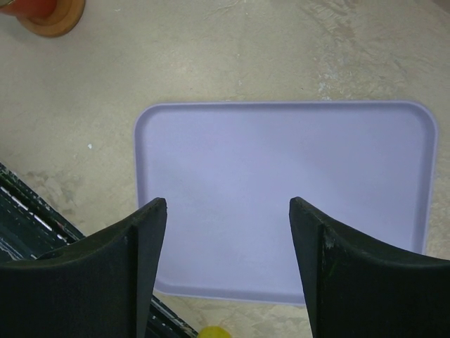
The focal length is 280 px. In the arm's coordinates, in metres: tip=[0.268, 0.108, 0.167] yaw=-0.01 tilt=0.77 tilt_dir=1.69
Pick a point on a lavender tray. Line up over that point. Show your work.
Lavender tray: at (281, 155)
Going straight down, the gripper lands at: (247, 168)
Error right in the image ≈ 0.036 m
Error up in the image ≈ 0.014 m
Image right, in the arm's axes = (cos(yaw), sin(yaw)) = (cos(-0.01), sin(-0.01)) = (1.000, -0.010)
Image up, in the arm's axes = (-sin(yaw), cos(yaw)) = (0.010, 1.000)
Move = error right · image right + error up · image up = 0.036 · (1.000, -0.010) + 0.014 · (0.010, 1.000) = (0.036, 0.014) m
New position = tip + move = (0.268, 0.108) + (0.036, 0.014) = (0.304, 0.122) m
Length of the move = √(0.036² + 0.014²) = 0.039 m
Lined up to begin with (within 0.02 m)? 0.039 ≥ 0.02, so no
